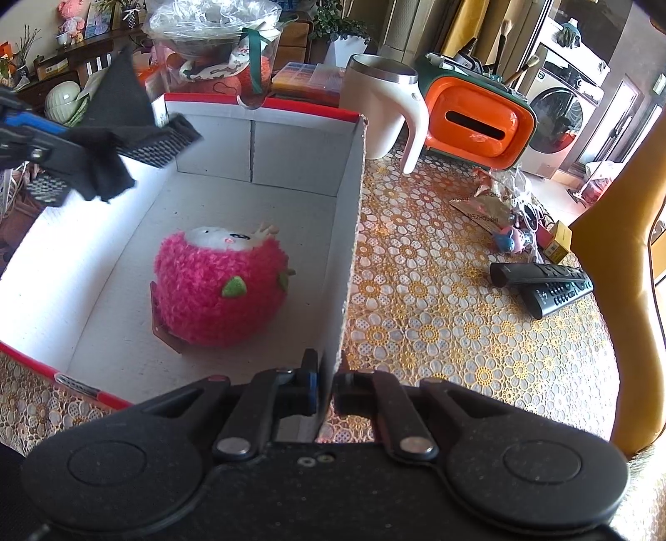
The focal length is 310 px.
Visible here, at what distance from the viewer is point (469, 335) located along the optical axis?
274mm

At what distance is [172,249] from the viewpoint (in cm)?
17.7

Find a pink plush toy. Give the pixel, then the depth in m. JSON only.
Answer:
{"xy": [221, 287], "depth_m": 0.168}

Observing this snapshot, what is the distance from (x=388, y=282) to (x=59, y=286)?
28.9cm

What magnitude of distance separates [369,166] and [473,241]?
0.17 meters

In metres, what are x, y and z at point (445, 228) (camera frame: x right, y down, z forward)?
(0.143, -0.066, 0.348)

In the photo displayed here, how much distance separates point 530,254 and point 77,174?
0.46 m

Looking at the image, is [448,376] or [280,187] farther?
[280,187]

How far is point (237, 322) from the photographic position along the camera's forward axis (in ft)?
0.58

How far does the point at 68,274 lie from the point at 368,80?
0.36 metres

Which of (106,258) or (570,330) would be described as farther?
(570,330)

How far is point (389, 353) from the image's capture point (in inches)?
9.96

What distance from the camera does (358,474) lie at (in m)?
0.05

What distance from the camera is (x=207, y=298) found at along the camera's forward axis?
166mm

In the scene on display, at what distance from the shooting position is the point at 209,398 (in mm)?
71

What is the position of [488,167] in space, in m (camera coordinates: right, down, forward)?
(0.258, -0.186, 0.421)

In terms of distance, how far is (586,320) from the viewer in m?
0.31

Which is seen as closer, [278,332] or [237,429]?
[237,429]
